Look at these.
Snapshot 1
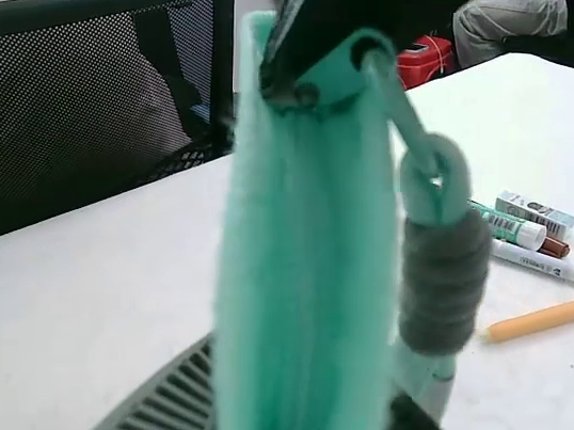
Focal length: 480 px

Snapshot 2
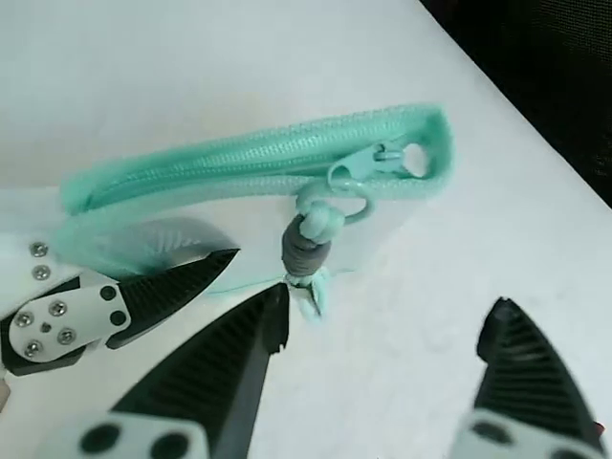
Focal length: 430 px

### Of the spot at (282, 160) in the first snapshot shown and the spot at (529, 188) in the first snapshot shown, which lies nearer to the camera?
The spot at (282, 160) in the first snapshot shown is the nearer one.

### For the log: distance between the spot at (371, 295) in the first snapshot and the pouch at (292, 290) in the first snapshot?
Around 0.7 inches, point to point.

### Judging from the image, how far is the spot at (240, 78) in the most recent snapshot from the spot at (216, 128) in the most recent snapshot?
Estimated: 2.3 inches.

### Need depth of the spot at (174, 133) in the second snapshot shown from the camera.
Looks like 14.4 inches.

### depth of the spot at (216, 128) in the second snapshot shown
14.8 inches or so.

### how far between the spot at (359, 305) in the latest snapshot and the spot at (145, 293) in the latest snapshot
Around 7.7 inches, point to point.

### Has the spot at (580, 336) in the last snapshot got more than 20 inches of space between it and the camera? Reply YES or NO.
NO

